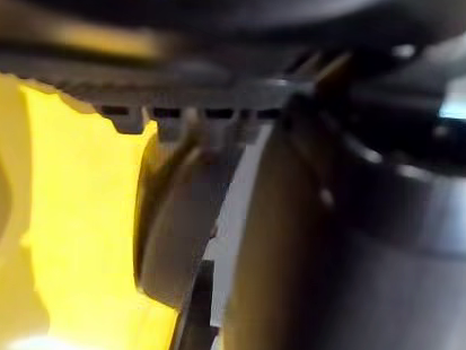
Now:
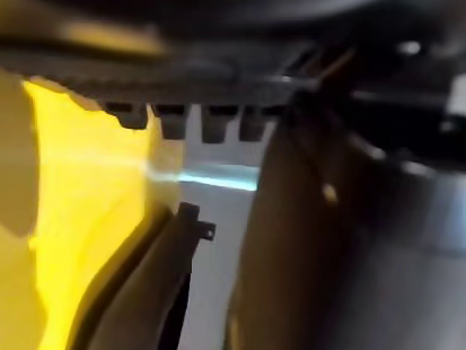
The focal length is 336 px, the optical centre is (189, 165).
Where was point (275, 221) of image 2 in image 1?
on the gripper
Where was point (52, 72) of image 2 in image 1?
on the gripper
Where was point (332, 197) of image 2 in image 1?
on the gripper
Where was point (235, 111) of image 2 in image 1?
on the gripper
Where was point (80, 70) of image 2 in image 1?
on the gripper
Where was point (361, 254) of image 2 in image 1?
on the gripper
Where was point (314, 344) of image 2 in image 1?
on the gripper
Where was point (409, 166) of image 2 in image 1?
on the gripper
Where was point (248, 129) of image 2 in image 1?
on the gripper
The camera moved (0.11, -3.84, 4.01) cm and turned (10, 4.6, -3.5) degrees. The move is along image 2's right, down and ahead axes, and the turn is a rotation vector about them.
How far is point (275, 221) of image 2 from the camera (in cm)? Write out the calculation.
Same point in image 1: it moves with the camera, so can't triangulate
Depth ≈ 6.0 cm
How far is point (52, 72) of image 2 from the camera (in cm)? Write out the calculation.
Same point in image 1: it moves with the camera, so can't triangulate
Depth ≈ 6.4 cm
